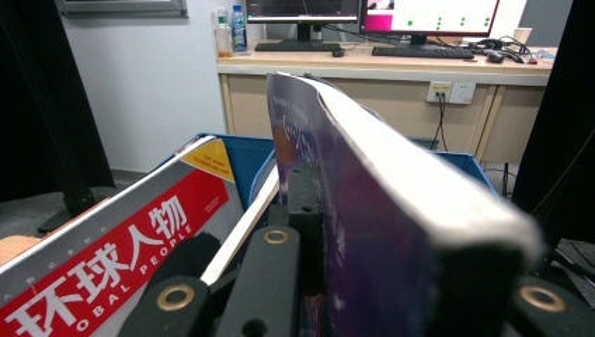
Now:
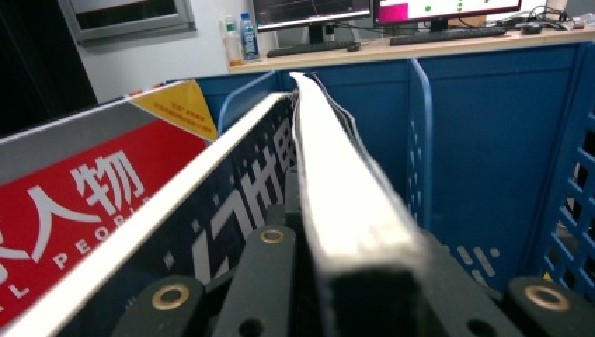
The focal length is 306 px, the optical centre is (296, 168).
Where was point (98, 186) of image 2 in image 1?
[162, 220]
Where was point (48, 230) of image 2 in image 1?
[138, 251]
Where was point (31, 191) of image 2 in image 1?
[130, 228]
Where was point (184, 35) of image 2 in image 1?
[175, 21]
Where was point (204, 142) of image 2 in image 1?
[222, 181]
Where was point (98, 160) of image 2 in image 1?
[163, 203]
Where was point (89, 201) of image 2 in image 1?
[157, 231]
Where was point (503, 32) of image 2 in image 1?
[471, 57]
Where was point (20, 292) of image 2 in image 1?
[125, 289]
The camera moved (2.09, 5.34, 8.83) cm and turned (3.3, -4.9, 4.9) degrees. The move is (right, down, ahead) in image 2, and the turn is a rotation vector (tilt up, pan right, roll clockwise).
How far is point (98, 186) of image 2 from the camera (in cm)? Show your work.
In image 1: (162, 220)
Lens distortion: small
Corrected for the turn = (162, 220) rotated by (-3.3, 4.9, -4.9) degrees = (196, 246)
Disparity in x = 196 - 98 = 98 px
Pixels from centre = 196 - 296 = -100 px
Depth = (focal length * move right - pixels from centre * move ahead) / disparity = (306 * 2.09 - (-100) * 8.83) / 98 = (639.54 - (-883)) / 98 = 1522.54 / 98 = 15.5 cm
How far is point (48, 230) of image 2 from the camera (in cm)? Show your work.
In image 1: (138, 251)
Lens distortion: small
Corrected for the turn = (138, 251) rotated by (-3.3, 4.9, -4.9) degrees = (175, 279)
Disparity in x = 175 - 48 = 127 px
Pixels from centre = 175 - 296 = -121 px
Depth = (focal length * move right - pixels from centre * move ahead) / disparity = (306 * 2.09 - (-121) * 8.83) / 127 = (639.54 - (-1068.43)) / 127 = 1707.97 / 127 = 13.4 cm
